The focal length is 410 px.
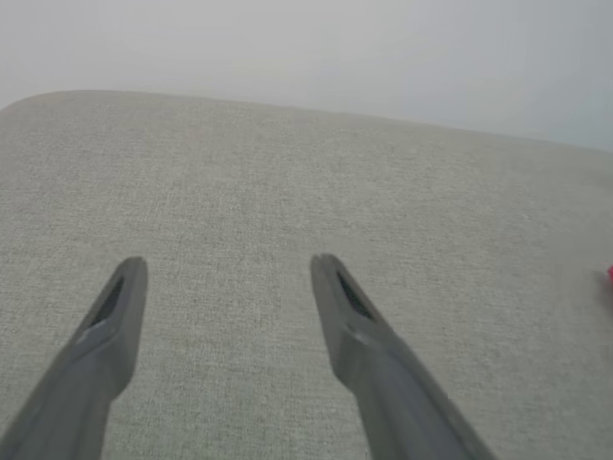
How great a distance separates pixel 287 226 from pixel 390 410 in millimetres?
204

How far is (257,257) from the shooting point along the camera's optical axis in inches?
9.59

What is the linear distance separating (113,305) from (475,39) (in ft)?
2.01

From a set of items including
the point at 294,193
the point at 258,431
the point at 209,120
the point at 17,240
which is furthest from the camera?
the point at 209,120

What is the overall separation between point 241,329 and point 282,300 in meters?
0.03

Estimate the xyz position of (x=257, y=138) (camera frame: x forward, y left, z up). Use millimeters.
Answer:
(357, 43, 81)

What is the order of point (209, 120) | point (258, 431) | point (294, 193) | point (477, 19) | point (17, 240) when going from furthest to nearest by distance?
point (477, 19)
point (209, 120)
point (294, 193)
point (17, 240)
point (258, 431)

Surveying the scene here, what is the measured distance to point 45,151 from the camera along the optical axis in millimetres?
305

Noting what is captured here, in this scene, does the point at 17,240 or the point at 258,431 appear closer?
the point at 258,431

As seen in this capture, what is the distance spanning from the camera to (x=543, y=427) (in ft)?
0.67

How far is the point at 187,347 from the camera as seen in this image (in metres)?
0.19

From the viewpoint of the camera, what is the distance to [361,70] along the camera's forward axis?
1.886 feet

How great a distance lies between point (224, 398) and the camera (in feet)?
0.59

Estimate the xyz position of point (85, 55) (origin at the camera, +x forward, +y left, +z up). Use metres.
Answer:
(0.520, 0.307, 0.246)

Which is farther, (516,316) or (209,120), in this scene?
(209,120)

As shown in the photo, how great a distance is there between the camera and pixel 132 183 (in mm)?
281

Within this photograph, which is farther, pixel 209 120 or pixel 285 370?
pixel 209 120

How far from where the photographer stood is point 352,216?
0.943ft

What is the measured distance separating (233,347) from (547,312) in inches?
6.92

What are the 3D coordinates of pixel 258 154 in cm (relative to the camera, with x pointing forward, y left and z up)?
(33.4, 3.9, 6.3)

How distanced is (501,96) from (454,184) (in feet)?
1.19

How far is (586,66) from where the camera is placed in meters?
0.61

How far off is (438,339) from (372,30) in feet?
1.47
